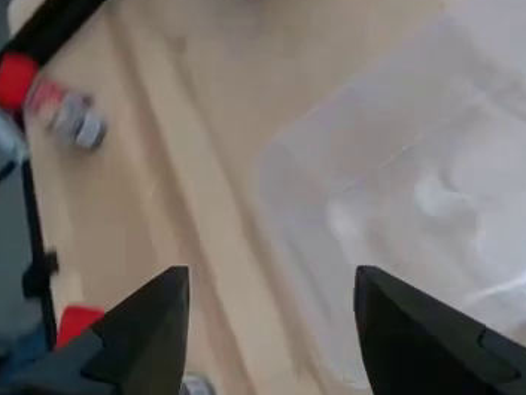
Right now, the red lid at pixel <17, 72> is 44.1 cm from the gripper tips.
